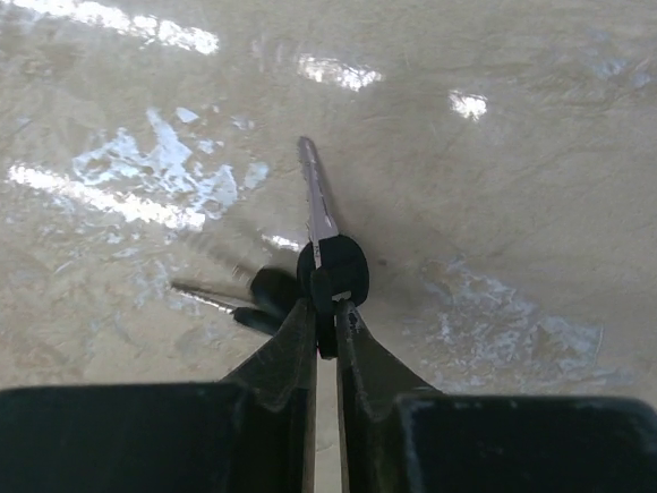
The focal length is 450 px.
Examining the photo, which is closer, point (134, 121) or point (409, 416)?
point (409, 416)

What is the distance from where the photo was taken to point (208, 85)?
159 millimetres

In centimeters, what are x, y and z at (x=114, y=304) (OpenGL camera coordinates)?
(-9.2, -2.5, -19.1)

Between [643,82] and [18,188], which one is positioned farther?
[18,188]

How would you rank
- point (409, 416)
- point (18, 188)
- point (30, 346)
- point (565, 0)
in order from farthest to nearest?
1. point (30, 346)
2. point (18, 188)
3. point (565, 0)
4. point (409, 416)

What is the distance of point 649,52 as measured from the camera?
136mm

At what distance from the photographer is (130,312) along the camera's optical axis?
191 millimetres

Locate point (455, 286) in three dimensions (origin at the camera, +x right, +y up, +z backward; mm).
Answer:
(48, -15, -166)

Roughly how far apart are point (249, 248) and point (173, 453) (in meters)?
0.143

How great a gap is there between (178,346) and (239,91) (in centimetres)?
10.9

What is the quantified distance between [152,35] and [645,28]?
0.524 ft

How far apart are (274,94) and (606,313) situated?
0.143 m

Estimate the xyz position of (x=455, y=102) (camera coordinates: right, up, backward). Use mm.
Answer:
(42, 48, -148)

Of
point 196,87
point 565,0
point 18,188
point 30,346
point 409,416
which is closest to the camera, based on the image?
point 409,416

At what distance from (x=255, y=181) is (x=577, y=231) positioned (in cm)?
11.6

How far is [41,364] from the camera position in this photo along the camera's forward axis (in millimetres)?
207

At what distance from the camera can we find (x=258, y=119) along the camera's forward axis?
6.28 inches

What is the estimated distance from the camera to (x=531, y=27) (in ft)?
0.456

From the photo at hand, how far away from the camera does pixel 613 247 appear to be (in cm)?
15.4

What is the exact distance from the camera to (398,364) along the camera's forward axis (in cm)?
9.0

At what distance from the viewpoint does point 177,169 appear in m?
0.169

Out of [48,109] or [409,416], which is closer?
[409,416]
